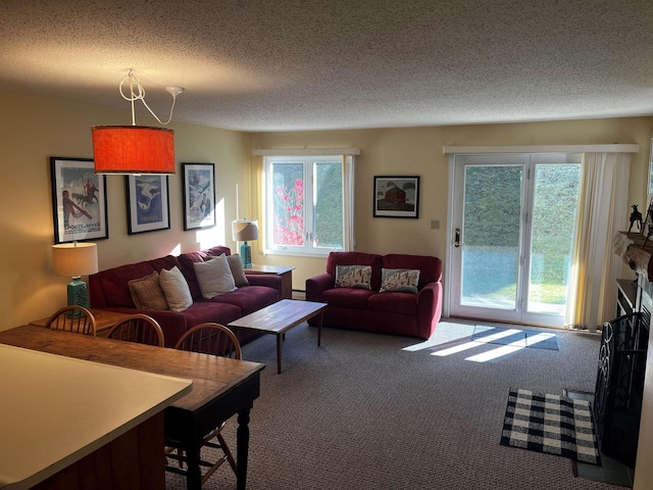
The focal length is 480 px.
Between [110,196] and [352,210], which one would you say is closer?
[110,196]

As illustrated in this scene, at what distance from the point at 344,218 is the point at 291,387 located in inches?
114

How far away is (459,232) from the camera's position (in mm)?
5922

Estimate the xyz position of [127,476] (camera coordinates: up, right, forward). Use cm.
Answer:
(-81, -70, 168)

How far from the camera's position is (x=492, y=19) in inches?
78.3

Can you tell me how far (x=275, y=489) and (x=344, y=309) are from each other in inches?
115

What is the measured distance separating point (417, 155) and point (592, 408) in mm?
3437

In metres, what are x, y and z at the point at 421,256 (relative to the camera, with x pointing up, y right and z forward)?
(-0.14, 1.17, 5.88)

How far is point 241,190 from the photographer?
678 cm

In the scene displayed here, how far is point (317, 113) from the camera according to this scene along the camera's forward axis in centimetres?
483

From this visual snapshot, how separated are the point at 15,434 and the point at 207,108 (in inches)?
140

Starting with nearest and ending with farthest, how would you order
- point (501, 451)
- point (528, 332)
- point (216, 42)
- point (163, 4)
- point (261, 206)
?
point (163, 4) → point (216, 42) → point (501, 451) → point (528, 332) → point (261, 206)

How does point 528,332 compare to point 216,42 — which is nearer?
point 216,42

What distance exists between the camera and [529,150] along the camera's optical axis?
212 inches

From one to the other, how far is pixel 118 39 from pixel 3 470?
6.06ft

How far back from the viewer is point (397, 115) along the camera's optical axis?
4918mm

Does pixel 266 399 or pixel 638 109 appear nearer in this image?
pixel 266 399

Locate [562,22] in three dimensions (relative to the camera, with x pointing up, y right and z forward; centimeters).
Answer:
(93, 99, 202)

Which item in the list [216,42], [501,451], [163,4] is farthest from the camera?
[501,451]

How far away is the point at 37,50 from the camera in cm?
244

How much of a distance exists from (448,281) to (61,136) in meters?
4.47

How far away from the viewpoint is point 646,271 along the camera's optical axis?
2285mm

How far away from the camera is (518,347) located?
4941mm
